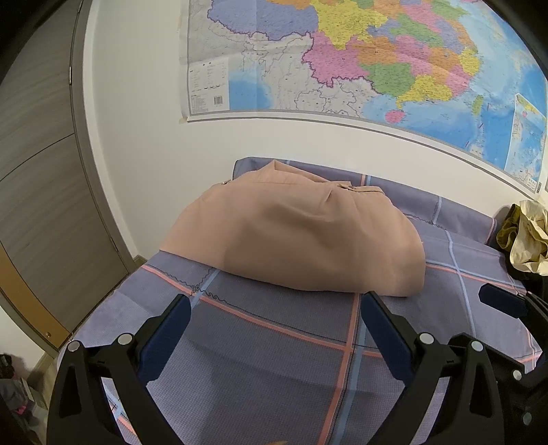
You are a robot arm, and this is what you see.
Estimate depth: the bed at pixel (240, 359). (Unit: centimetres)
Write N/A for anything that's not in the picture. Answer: Around 15.5 cm
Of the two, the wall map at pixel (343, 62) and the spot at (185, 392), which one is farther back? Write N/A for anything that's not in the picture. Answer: The wall map at pixel (343, 62)
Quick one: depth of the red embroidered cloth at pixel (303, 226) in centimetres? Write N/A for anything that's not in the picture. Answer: N/A
